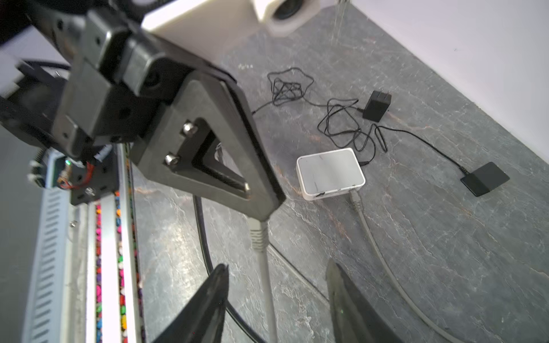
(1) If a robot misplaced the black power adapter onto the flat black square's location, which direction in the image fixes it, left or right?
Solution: left
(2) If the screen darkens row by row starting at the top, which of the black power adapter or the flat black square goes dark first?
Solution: the black power adapter
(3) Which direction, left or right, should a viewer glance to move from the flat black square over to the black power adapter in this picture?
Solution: left
